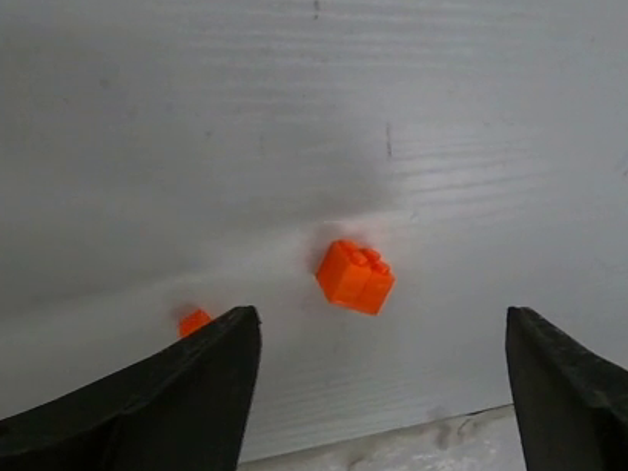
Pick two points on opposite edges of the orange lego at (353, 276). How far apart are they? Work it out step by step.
Physical span ≈ 2.2 cm
Opposite edges: (322, 261), (388, 294)
Span in pixels = √((388 − 322)² + (294 − 261)²) = 74 px
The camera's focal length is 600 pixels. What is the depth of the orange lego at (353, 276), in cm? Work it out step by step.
Depth = focal length × physical span ÷ span in pixels = 600 × 2.2 ÷ 74 = 17.8 cm
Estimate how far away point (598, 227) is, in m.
0.211
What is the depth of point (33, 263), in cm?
14.8
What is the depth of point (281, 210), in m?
0.165
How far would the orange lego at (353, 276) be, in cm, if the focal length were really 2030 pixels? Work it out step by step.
Depth = focal length × physical span ÷ span in pixels = 2030 × 2.2 ÷ 74 = 60.4 cm
